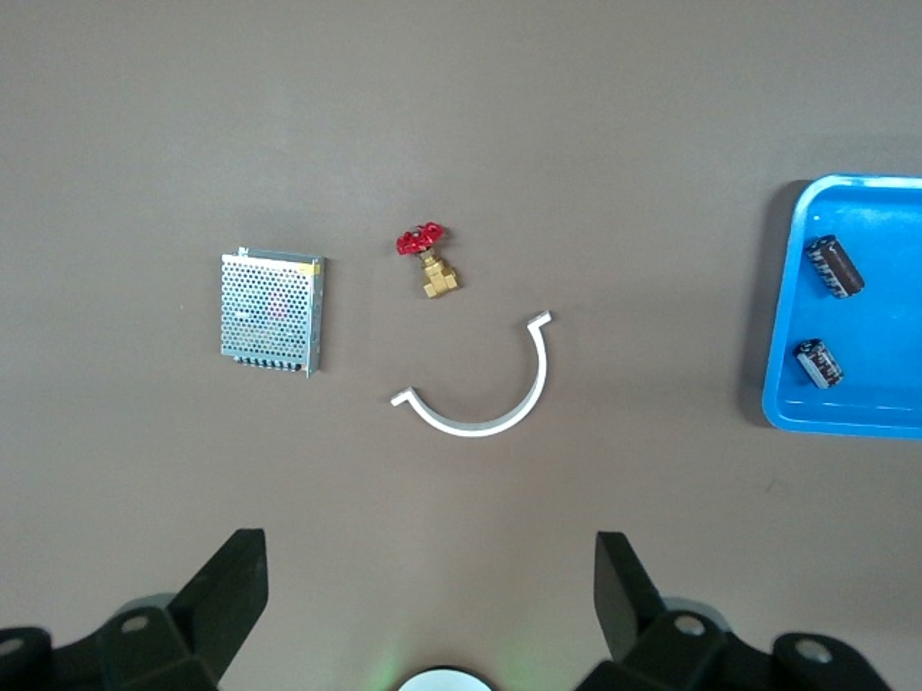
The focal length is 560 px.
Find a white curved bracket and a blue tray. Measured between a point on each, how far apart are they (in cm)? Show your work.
White curved bracket: pixel (507, 421), depth ≈ 61.7 cm
Blue tray: pixel (869, 330), depth ≈ 59.2 cm
Gap in the image plane ≈ 39.9 cm
Depth gap = 61.7 − 59.2 = 2.5 cm
Total distance = √(gap in the image plane² + depth gap²) = √(39.9² + 2.5²) = 40.0 cm
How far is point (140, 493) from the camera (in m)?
0.693
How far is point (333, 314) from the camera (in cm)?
62.6
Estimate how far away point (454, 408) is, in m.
0.641
